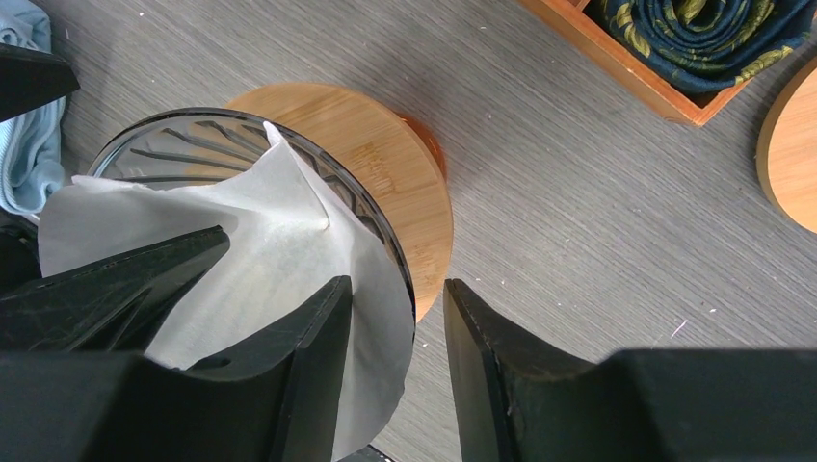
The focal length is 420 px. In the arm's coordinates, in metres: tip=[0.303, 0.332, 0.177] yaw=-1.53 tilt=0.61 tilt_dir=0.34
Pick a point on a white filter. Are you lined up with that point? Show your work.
White filter: pixel (270, 231)
Where the gripper would land if lowered vertically: (395, 286)
Error right in the picture ~ -0.037 m
Error up in the picture ~ 0.023 m
Picture right, in the arm's axes = (cos(yaw), sin(yaw)) = (cos(-1.53), sin(-1.53)) = (0.041, -0.999)
Picture up, in the arm's axes = (-sin(yaw), cos(yaw)) = (0.999, 0.041)
Move = error right * picture right + error up * picture up = -0.037 * (0.041, -0.999) + 0.023 * (0.999, 0.041) = (0.021, 0.038) m
New position = tip + move = (0.303, 0.332) + (0.021, 0.038) = (0.324, 0.370) m
Length of the move = sqrt(0.021**2 + 0.038**2) = 0.043 m
Lined up (within 0.02 m)? 0.043 >= 0.02, so no
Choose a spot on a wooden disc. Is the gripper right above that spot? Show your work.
Wooden disc: pixel (793, 144)
Where the gripper would land if lowered vertically: (395, 286)
Error right in the picture ~ 0.195 m
Error up in the picture ~ 0.044 m
Picture right, in the arm's axes = (cos(yaw), sin(yaw)) = (cos(-1.53), sin(-1.53)) = (0.041, -0.999)
Picture up, in the arm's axes = (-sin(yaw), cos(yaw)) = (0.999, 0.041)
Move = error right * picture right + error up * picture up = 0.195 * (0.041, -0.999) + 0.044 * (0.999, 0.041) = (0.052, -0.193) m
New position = tip + move = (0.303, 0.332) + (0.052, -0.193) = (0.355, 0.139) m
Length of the move = sqrt(0.052**2 + (-0.193)**2) = 0.200 m
Lined up (within 0.02 m)? 0.200 >= 0.02, so no
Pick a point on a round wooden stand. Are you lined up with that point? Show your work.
Round wooden stand: pixel (394, 173)
Where the gripper would land if lowered vertically: (395, 286)
Error right in the picture ~ -0.004 m
Error up in the picture ~ 0.037 m
Picture right, in the arm's axes = (cos(yaw), sin(yaw)) = (cos(-1.53), sin(-1.53)) = (0.041, -0.999)
Picture up, in the arm's axes = (-sin(yaw), cos(yaw)) = (0.999, 0.041)
Move = error right * picture right + error up * picture up = -0.004 * (0.041, -0.999) + 0.037 * (0.999, 0.041) = (0.037, 0.006) m
New position = tip + move = (0.303, 0.332) + (0.037, 0.006) = (0.340, 0.338) m
Length of the move = sqrt(0.037**2 + 0.006**2) = 0.037 m
Lined up (within 0.02 m)? 0.037 >= 0.02, so no
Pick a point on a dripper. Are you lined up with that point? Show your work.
Dripper: pixel (163, 144)
Where the gripper would land if lowered vertically: (395, 286)
Error right in the picture ~ -0.058 m
Error up in the picture ~ 0.051 m
Picture right, in the arm's axes = (cos(yaw), sin(yaw)) = (cos(-1.53), sin(-1.53)) = (0.041, -0.999)
Picture up, in the arm's axes = (-sin(yaw), cos(yaw)) = (0.999, 0.041)
Move = error right * picture right + error up * picture up = -0.058 * (0.041, -0.999) + 0.051 * (0.999, 0.041) = (0.049, 0.060) m
New position = tip + move = (0.303, 0.332) + (0.049, 0.060) = (0.352, 0.392) m
Length of the move = sqrt(0.049**2 + 0.060**2) = 0.077 m
Lined up (within 0.02 m)? 0.077 >= 0.02, so no
